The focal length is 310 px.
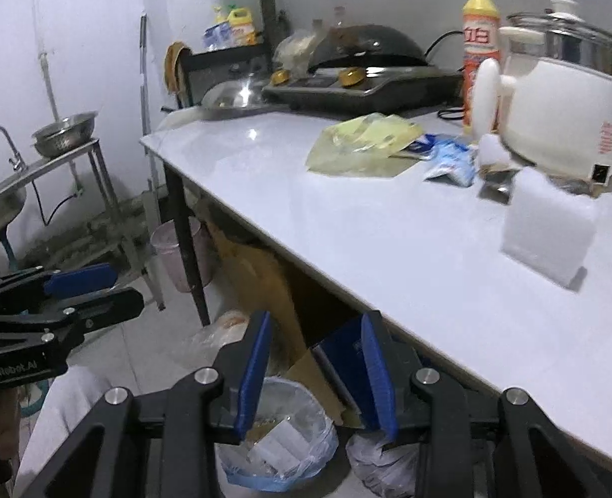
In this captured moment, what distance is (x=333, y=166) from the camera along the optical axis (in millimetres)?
310

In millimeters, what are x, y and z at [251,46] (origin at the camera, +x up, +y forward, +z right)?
(767, 981, -216)

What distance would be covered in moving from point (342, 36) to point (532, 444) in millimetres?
469

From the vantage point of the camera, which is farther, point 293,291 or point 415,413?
point 293,291

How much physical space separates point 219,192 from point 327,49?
50.8 centimetres

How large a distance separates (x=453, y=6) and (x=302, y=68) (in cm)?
47.0

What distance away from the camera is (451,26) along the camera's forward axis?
57.5 centimetres

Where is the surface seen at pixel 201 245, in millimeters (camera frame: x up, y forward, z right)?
(14, 1255, -442)

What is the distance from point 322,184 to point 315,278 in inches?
5.08

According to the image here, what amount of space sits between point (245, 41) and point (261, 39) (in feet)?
0.262

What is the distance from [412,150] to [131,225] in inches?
64.69

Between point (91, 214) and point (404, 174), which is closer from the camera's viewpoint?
point (404, 174)

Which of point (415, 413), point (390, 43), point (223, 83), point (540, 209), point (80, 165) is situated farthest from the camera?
point (80, 165)

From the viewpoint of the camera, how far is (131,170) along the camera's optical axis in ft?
4.651

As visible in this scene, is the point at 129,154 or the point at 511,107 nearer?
the point at 511,107

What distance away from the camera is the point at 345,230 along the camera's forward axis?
0.756 ft

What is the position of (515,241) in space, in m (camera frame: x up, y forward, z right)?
(0.004, 0.168, 0.136)

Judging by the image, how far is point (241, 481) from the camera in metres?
0.423

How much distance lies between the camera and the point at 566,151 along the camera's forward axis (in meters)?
0.227

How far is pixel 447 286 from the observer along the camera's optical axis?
0.168 meters

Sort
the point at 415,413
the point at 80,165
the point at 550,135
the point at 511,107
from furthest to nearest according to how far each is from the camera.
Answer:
the point at 80,165 > the point at 511,107 > the point at 550,135 > the point at 415,413

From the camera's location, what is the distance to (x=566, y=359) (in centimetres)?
10.8

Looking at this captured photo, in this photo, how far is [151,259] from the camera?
1547 millimetres
